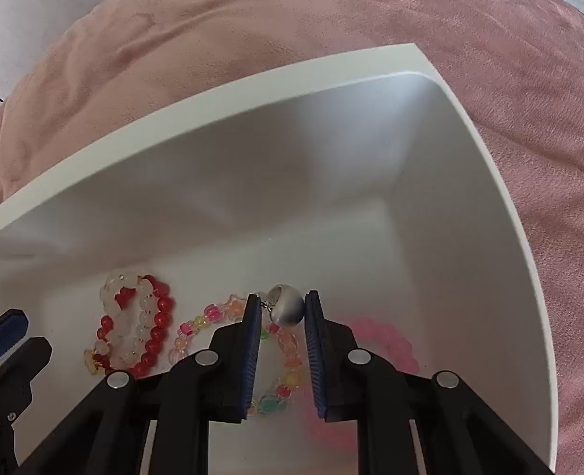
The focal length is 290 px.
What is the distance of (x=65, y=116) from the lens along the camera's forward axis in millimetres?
208

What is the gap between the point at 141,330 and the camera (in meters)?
0.159

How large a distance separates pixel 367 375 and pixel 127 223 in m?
0.114

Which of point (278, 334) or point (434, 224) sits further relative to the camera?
point (278, 334)

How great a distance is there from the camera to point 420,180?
108mm

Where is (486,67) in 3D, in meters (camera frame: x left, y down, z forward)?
(-0.173, -0.147, 0.179)

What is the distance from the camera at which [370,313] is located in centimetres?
14.9

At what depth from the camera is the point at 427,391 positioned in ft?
0.221

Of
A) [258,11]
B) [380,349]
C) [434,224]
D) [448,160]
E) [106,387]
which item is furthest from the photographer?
[258,11]

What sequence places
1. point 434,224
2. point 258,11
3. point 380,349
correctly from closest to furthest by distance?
1. point 434,224
2. point 380,349
3. point 258,11

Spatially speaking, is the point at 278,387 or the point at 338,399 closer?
the point at 338,399

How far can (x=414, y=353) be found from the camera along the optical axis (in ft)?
0.457

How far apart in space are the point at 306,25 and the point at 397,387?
0.861ft

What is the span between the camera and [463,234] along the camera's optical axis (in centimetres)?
8.6

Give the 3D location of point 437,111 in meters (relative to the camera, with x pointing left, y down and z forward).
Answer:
(-0.046, -0.039, 0.078)

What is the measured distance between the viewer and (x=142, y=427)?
0.199 ft

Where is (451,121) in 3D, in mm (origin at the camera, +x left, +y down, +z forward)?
(-48, -34, 73)

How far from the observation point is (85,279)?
0.168 meters

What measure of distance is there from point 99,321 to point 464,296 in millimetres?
214

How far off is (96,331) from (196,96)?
0.576 ft

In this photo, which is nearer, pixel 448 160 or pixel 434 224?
pixel 448 160

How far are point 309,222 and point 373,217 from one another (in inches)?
1.47

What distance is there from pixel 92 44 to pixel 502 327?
415mm
